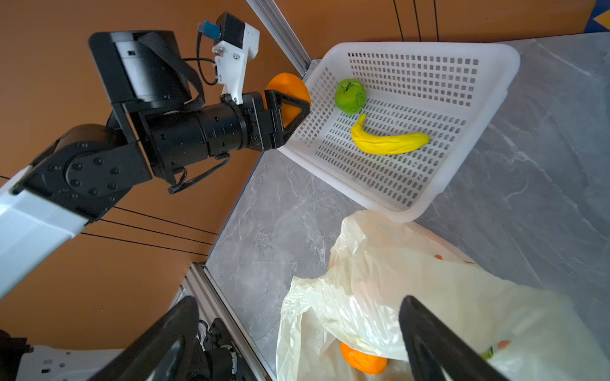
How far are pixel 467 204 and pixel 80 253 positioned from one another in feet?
2.634

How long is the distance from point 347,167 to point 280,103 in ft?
0.824

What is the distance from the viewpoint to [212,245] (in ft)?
2.361

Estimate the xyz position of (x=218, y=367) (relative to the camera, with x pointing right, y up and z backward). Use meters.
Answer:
(-0.162, -0.343, -0.432)

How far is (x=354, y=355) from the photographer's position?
11.80 inches

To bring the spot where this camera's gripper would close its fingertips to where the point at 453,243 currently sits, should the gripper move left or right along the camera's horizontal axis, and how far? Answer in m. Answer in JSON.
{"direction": "right", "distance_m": 0.235}

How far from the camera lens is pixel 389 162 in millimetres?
423

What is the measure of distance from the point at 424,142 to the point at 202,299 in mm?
658

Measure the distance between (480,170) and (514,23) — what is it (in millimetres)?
262

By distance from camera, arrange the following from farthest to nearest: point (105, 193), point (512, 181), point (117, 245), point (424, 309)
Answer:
point (117, 245), point (512, 181), point (105, 193), point (424, 309)

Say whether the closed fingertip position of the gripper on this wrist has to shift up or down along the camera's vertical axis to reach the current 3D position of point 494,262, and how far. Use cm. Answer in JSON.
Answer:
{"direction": "down", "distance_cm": 4.7}

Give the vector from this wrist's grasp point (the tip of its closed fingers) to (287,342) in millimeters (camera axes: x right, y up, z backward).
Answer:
(-15, -132, -174)

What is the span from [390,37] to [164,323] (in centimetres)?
64.7

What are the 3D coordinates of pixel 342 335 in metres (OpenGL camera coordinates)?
(0.040, -0.127, -0.195)

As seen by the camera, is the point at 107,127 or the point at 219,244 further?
the point at 219,244

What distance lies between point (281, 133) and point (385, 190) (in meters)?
0.242

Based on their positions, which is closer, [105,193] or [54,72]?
[105,193]

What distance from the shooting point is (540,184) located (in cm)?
29.3

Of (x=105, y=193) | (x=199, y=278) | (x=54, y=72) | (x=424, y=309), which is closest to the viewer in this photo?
(x=424, y=309)

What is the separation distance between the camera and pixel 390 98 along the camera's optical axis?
1.552 ft

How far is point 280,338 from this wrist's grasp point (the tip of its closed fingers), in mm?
217

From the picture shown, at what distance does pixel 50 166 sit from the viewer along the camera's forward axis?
172 millimetres

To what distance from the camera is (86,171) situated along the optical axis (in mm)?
184

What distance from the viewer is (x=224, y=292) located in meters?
0.568

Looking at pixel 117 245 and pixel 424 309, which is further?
pixel 117 245

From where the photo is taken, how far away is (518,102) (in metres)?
0.341

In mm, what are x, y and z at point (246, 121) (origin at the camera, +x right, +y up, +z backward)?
(-66, 76, -269)
